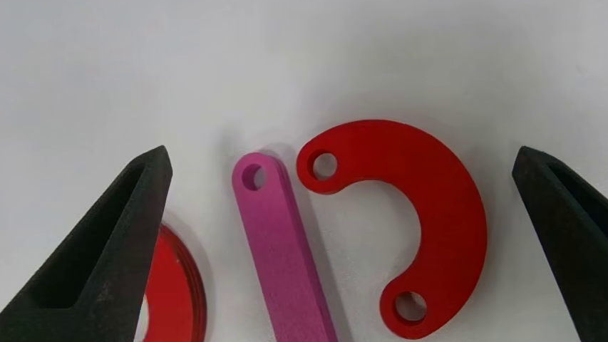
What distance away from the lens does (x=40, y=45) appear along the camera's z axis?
0.217 metres

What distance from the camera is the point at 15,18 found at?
0.742 ft

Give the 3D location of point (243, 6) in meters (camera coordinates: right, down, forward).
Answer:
(-0.023, -0.062, 0.173)

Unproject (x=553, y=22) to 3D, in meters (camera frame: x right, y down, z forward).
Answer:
(0.071, -0.042, 0.130)

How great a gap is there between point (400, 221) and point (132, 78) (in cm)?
12.4

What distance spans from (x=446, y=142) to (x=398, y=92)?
0.022 meters

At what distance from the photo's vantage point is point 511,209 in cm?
12.9

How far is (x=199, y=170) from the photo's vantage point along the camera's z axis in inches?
6.80

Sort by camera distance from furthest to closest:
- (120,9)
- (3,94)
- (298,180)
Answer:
(3,94) > (120,9) > (298,180)

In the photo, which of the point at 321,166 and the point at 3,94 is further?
the point at 3,94

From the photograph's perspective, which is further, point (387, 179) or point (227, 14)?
point (227, 14)

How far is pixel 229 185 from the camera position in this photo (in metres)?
0.167

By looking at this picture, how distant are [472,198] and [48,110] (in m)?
0.186

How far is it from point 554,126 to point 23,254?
217 mm

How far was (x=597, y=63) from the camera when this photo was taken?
12.4 cm

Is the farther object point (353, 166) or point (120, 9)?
point (120, 9)

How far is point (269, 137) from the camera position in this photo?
6.39 inches

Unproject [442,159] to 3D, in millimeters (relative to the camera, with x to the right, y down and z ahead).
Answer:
(40, -3, 134)

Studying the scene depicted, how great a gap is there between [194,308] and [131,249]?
0.238 feet

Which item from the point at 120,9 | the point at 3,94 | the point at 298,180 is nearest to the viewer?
the point at 298,180

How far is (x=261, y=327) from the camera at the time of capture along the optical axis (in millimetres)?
155

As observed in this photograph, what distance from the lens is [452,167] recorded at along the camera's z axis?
0.132m

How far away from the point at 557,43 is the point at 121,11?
0.551 feet
